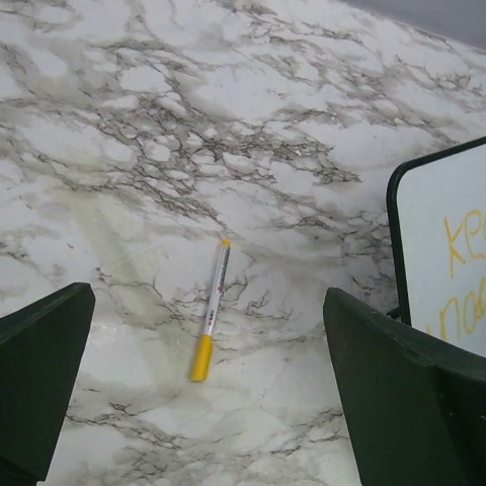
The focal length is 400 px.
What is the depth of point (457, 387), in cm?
6.9
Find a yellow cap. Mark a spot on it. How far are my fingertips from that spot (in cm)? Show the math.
Where the fingertips would meet: pixel (203, 297), depth ≈ 14.9 cm
Yellow cap: pixel (200, 370), depth ≈ 35.5 cm
Forward = object depth − fingertip depth = 35.5 − 14.9 = 20.6 cm
Right of the fingertips ≈ -1.1 cm
Down from the fingertips ≈ 9.1 cm
Distance = √(forward² + right² + down²) = √(20.6² + (-1.1)² + 9.1²) = 22.5 cm
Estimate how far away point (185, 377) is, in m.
0.358
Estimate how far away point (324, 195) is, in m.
0.476
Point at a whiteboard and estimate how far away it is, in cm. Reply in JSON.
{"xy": [464, 205], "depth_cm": 31.8}
